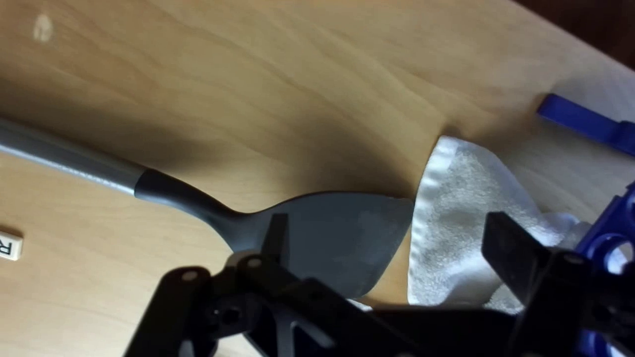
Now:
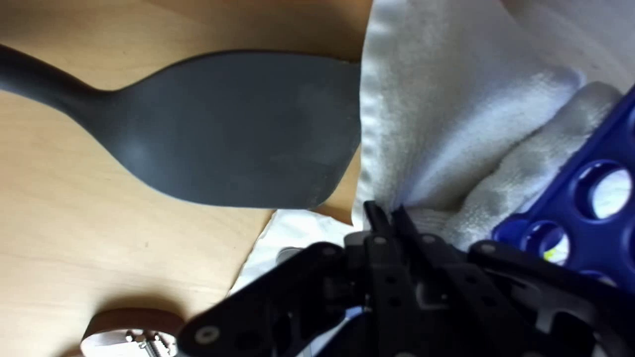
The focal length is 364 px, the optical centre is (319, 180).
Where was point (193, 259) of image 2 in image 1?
hidden
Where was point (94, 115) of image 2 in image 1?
[231, 227]
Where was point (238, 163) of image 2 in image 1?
[311, 262]
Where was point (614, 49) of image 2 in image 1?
[580, 197]
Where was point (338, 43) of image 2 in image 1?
[386, 184]
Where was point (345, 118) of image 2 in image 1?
[388, 233]
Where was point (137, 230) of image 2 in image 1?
hidden
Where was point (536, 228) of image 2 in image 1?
hidden
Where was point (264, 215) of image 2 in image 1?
hidden
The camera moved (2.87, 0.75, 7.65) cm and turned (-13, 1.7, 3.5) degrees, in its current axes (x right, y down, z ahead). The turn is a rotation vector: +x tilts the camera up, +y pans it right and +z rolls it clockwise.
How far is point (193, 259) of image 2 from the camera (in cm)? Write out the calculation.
Same point in image 1: hidden, so can't triangulate
Estimated depth: about 24.5 cm
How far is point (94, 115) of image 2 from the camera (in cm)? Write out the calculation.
Same point in image 1: (231, 227)
Lens distortion: small
Without the rotation = (231, 227) rotated by (13, -1.7, -3.5) degrees = (220, 150)
Parallax in x = 220 - 94 = 126 px
Pixels from centre = 220 - 319 = -99 px
Depth = (focal length * move right - pixels from centre * move ahead) / parallax = (364 * 2.87 - (-99) * 7.65) / 126 = (1044.68 - (-757.35)) / 126 = 1802.03 / 126 = 14.3 cm
